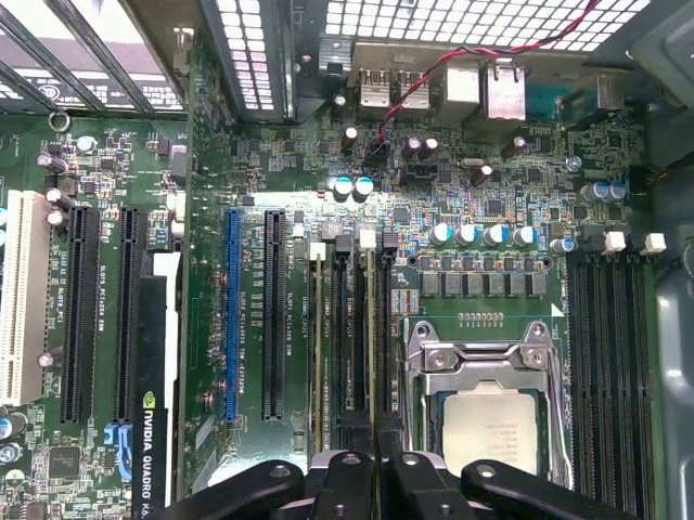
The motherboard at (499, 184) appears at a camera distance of 8.2 inches.
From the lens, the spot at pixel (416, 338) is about 7.7 inches away.
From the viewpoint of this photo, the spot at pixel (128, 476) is 6.5 inches away.
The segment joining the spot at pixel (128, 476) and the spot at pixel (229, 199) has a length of 4.6 inches.
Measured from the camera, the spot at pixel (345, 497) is 3.7 inches away.
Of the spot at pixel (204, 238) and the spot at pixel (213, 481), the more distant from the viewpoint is the spot at pixel (213, 481).
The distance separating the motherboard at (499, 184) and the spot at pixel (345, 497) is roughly 6.4 inches.
